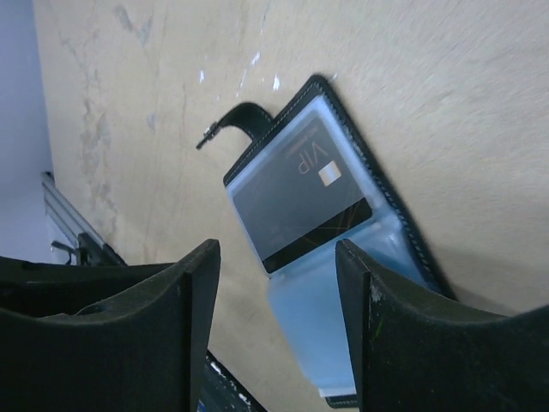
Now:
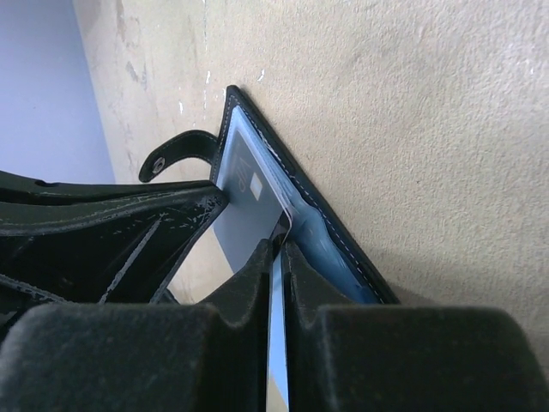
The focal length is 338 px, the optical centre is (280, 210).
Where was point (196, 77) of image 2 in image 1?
[237, 54]
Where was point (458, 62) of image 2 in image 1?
[536, 124]
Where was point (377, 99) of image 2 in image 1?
[456, 131]
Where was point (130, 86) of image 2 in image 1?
[116, 32]
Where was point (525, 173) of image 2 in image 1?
out of view
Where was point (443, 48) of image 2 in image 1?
[526, 112]
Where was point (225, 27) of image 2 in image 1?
[295, 22]
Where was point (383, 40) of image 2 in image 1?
[475, 90]
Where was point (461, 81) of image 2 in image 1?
[533, 138]
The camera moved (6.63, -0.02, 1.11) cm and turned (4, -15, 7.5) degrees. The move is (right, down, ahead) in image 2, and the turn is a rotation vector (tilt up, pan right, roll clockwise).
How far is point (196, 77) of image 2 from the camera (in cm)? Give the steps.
Match in image 1: (237, 54)
Lens distortion: small
Without the rotation = (237, 54) rotated by (-4, 15, -7.5) degrees = (308, 84)
Shift in x = 308 - 196 = 112 px
Pixels from centre = 308 - 280 = 28 px
Depth = (focal length * move right - pixels from centre * move ahead) / shift = (338 * 6.63 - 28 * 1.11) / 112 = (2240.94 - 31.08) / 112 = 2209.86 / 112 = 19.7 cm
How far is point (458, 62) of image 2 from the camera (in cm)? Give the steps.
Match in image 1: (536, 124)
Lens distortion: small
Without the rotation = (536, 124) rotated by (-4, 15, -7.5) degrees = (688, 80)
Shift in x = 688 - 458 = 230 px
Pixels from centre = 688 - 280 = 408 px
Depth = (focal length * move right - pixels from centre * move ahead) / shift = (338 * 6.63 - 408 * 1.11) / 230 = (2240.94 - 452.88) / 230 = 1788.06 / 230 = 7.8 cm
